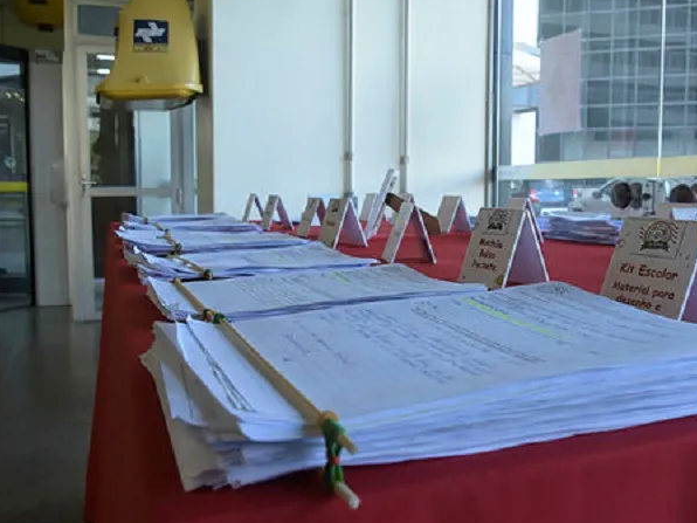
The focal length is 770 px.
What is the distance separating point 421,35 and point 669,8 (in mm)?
1306

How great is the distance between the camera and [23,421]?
3283 millimetres

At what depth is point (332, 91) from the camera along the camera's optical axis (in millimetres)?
4011

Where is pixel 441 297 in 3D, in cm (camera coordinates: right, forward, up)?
(10, 81, -4)

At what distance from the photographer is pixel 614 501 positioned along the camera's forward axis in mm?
444

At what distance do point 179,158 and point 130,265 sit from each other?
14.2 ft

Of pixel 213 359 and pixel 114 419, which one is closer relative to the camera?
pixel 213 359

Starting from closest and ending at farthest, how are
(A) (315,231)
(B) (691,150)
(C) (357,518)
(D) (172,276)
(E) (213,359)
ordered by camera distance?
(C) (357,518) → (E) (213,359) → (D) (172,276) → (A) (315,231) → (B) (691,150)

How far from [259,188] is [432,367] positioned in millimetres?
3452

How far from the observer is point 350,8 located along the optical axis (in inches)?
158

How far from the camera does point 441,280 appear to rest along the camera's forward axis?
3.63 ft

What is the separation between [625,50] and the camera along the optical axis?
3678mm

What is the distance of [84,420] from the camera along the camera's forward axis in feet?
10.8

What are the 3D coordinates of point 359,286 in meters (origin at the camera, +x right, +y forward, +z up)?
(0.01, 0.98, -0.03)

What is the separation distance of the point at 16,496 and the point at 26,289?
15.4 ft

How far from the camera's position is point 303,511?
15.0 inches

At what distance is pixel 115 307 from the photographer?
120 cm

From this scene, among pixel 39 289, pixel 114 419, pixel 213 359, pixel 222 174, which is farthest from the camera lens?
pixel 39 289

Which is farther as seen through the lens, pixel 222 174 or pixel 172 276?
pixel 222 174

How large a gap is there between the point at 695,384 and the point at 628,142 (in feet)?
11.0

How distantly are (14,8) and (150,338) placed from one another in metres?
11.6

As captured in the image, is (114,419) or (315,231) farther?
(315,231)

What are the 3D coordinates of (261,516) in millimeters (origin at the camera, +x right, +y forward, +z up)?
(-42, 375, -122)
